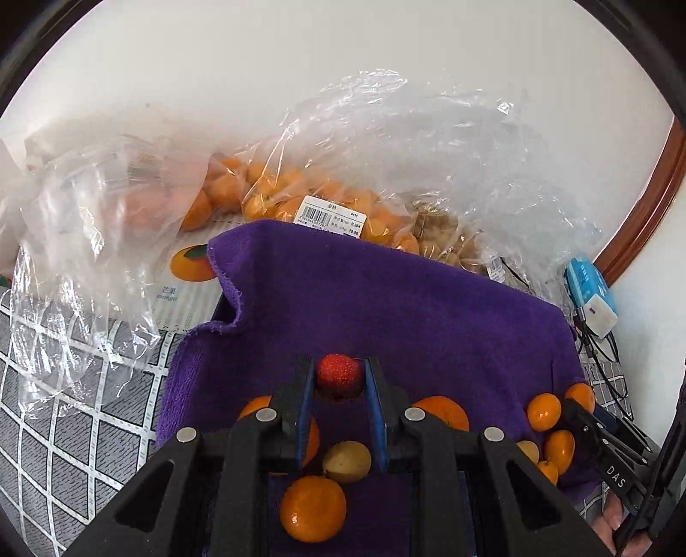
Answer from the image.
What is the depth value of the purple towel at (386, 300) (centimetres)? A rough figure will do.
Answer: Around 20cm.
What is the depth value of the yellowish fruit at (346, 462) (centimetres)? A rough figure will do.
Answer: Around 11cm.
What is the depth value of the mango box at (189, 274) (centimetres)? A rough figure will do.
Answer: Around 18cm.
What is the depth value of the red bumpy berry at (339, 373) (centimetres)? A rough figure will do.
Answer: Around 11cm.
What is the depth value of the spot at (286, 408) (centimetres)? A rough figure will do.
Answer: Around 8cm.
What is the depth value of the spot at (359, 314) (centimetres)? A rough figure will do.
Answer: Around 19cm.
